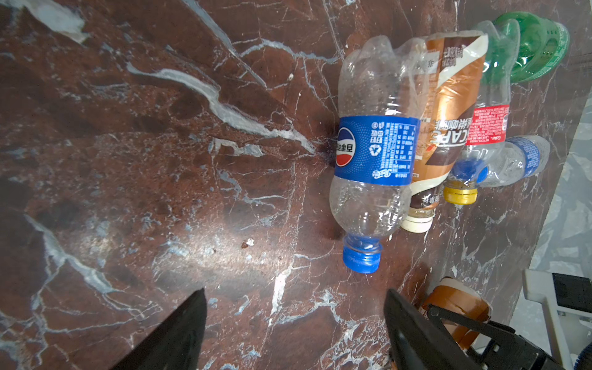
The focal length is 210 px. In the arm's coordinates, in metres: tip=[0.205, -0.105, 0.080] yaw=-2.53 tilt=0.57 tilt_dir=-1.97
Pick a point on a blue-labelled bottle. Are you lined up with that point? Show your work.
Blue-labelled bottle: pixel (383, 77)
Going straight down, the gripper lands at: (246, 239)
Error right in the image ≈ 0.075 m
Error up in the image ≈ 0.105 m
Image right, in the arm's axes = (cos(yaw), sin(yaw)) = (cos(-2.53), sin(-2.53)) = (-0.819, -0.574)
Image up, in the arm's axes = (-sin(yaw), cos(yaw)) = (0.574, -0.819)
Move = error right × image right + error up × image up = 0.075 × (-0.819, -0.574) + 0.105 × (0.574, -0.819) = (-0.001, -0.129) m
Goal = tip + move = (0.205, -0.105) + (-0.001, -0.129) = (0.204, -0.234) m
Length of the move = √((-0.001)² + (-0.129)²) = 0.129 m
Lined up (within 0.02 m)? 0.129 ≥ 0.02, so no
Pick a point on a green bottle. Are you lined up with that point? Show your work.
Green bottle: pixel (537, 51)
Going straight down, the gripper lands at: (246, 239)
Error right in the image ≈ 0.282 m
Error up in the image ≈ 0.153 m
Image right, in the arm's axes = (cos(yaw), sin(yaw)) = (cos(-2.53), sin(-2.53)) = (-0.819, -0.574)
Image up, in the arm's axes = (-sin(yaw), cos(yaw)) = (0.574, -0.819)
Move = error right × image right + error up × image up = 0.282 × (-0.819, -0.574) + 0.153 × (0.574, -0.819) = (-0.143, -0.287) m
Goal = tip + move = (0.205, -0.105) + (-0.143, -0.287) = (0.062, -0.392) m
Length of the move = √((-0.143)² + (-0.287)²) = 0.321 m
Lined up (within 0.02 m)? 0.321 ≥ 0.02, so no
